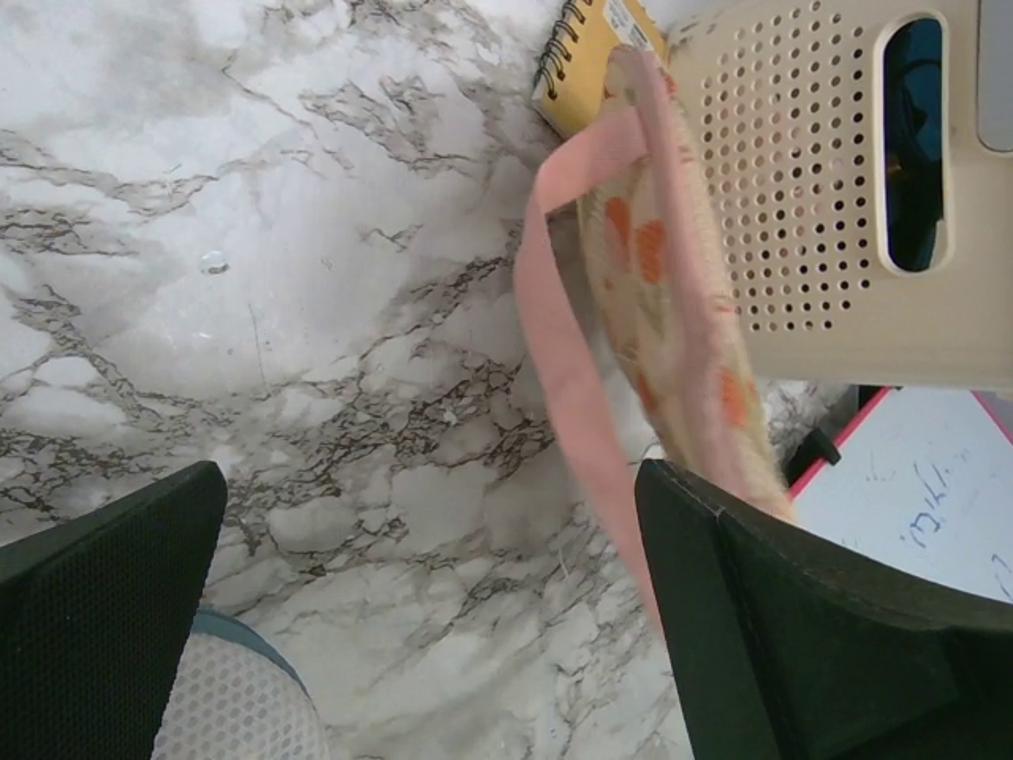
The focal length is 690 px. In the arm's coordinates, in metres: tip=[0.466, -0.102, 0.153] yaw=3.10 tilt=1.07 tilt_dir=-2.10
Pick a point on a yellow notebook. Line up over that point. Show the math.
Yellow notebook: pixel (565, 86)
Where the gripper would land: (196, 441)
Error right in the image: about 0.185 m
Error up in the image: about 0.180 m
Image right, in the arm's axes = (cos(yaw), sin(yaw)) = (cos(3.10), sin(3.10)) = (-0.999, 0.042)
Image up, in the arm's axes = (-sin(yaw), cos(yaw)) = (-0.042, -0.999)
Move = error right * image right + error up * image up = 0.185 * (-0.999, 0.042) + 0.180 * (-0.042, -0.999) = (-0.192, -0.172) m
Target = tip + move = (0.466, -0.102) + (-0.192, -0.172) = (0.274, -0.274) m
Length of the move = sqrt((-0.192)^2 + (-0.172)^2) = 0.258 m
Already lined up (within 0.02 m)? 0.258 >= 0.02, so no
